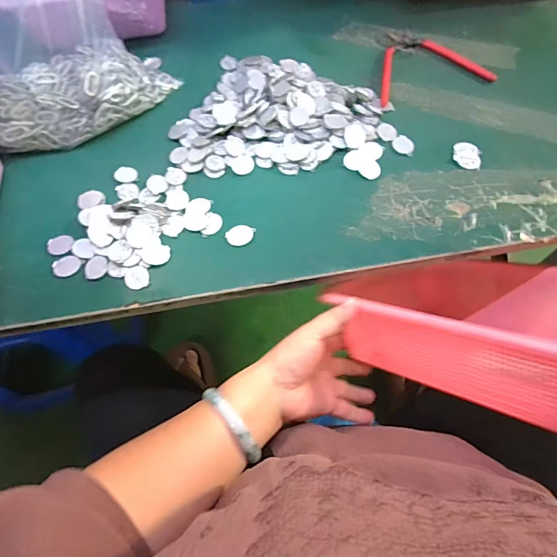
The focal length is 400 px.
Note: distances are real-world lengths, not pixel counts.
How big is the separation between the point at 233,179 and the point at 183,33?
0.934 ft

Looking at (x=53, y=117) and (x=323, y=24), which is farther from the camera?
(x=323, y=24)

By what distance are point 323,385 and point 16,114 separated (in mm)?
446

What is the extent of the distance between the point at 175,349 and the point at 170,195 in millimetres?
710

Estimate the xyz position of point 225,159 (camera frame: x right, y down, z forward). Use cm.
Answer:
(-5.9, -13.2, 43.8)

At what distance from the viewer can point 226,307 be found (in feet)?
3.48

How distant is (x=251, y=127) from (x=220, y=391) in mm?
291

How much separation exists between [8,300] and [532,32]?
26.80 inches

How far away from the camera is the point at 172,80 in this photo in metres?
0.49

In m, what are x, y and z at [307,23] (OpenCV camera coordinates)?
(0.040, -0.357, 0.553)

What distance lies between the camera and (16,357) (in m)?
1.00

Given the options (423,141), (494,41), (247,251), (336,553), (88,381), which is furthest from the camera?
(88,381)

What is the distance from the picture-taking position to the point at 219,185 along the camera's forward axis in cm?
42.5

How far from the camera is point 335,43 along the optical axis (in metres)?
0.53

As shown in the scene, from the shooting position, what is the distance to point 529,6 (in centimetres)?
52.5

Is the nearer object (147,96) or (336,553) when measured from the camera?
(336,553)

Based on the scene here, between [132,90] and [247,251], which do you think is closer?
[247,251]

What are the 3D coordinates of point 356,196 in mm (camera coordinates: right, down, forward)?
(81, -86, 412)

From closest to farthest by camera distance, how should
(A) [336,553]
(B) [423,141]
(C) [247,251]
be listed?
(A) [336,553] < (C) [247,251] < (B) [423,141]

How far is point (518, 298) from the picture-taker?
17.13 inches

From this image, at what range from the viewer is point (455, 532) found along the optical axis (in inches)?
6.28

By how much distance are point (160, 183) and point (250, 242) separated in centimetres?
12.4

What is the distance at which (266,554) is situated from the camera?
14.5cm
